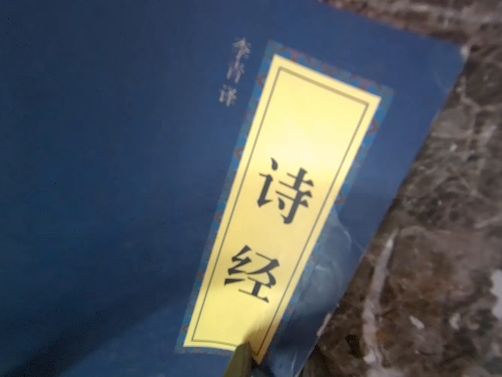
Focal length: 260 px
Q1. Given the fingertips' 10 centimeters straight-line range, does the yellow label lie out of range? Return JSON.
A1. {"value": false}

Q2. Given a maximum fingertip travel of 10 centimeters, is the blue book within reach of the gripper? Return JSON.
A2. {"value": true}

